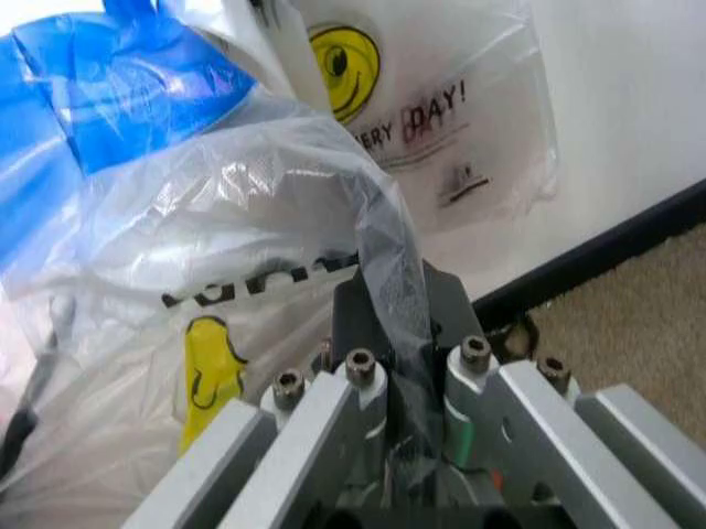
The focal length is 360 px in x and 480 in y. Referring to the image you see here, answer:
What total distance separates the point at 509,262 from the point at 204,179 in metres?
0.420

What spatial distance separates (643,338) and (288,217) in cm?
45.7

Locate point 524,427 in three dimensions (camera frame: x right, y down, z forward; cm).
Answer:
(3.5, 2.4, 7.2)

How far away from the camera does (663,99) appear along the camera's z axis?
362 millimetres

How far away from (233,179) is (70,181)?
0.268 ft

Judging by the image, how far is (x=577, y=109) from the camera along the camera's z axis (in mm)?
365

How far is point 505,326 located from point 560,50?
0.277 m

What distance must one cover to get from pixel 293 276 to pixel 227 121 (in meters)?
0.057

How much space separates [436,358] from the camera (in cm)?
9.6

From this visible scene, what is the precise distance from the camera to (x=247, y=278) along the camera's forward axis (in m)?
0.143

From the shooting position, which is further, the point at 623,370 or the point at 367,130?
the point at 623,370

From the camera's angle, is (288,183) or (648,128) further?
(648,128)

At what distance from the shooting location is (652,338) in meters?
0.402

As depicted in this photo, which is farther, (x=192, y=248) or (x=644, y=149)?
(x=644, y=149)

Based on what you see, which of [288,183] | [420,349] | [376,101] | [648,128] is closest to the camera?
[420,349]

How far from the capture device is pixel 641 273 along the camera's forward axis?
0.438m

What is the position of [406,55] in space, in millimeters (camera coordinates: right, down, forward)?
(47, -131, 294)

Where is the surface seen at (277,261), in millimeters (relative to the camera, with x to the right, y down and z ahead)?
(-29, -2, 142)

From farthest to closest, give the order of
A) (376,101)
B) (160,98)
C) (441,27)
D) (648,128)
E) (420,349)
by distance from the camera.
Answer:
(648,128) → (376,101) → (441,27) → (160,98) → (420,349)

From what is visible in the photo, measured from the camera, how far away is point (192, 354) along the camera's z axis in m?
0.142

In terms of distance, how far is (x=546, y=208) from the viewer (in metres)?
0.424

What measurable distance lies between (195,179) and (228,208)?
16mm

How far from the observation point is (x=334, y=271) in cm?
14.1
